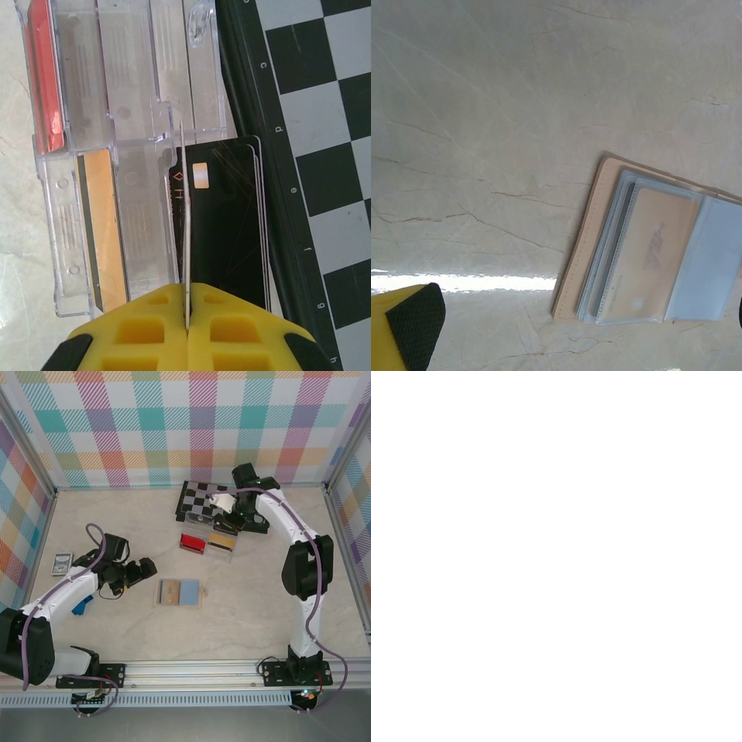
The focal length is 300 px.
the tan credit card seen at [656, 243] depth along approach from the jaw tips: 9.4 cm
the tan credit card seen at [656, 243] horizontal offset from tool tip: Right by 4.3 cm
